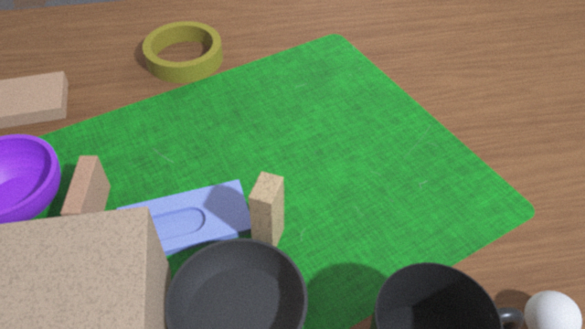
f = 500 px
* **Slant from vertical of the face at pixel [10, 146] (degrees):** 8 degrees
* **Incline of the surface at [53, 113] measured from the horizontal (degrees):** 89 degrees
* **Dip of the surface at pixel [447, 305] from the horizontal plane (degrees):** 87 degrees
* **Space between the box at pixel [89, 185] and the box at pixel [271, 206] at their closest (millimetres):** 143 mm
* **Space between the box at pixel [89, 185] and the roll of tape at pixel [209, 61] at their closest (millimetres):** 165 mm
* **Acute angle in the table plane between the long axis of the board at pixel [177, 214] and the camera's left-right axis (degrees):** 18 degrees
